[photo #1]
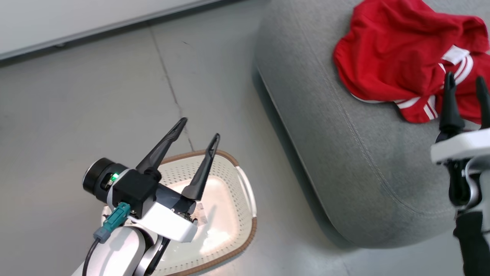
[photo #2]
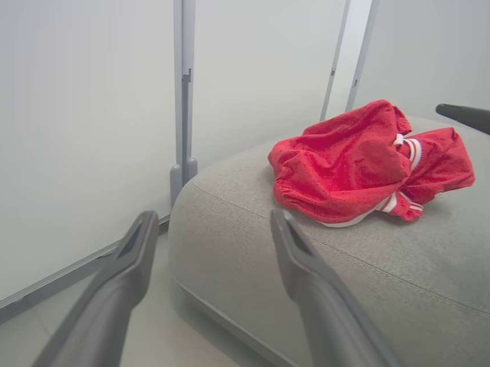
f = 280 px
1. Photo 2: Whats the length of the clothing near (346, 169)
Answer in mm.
about 276 millimeters
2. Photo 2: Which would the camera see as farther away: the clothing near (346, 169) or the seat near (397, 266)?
the clothing
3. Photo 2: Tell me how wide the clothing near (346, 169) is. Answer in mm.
about 152 millimeters
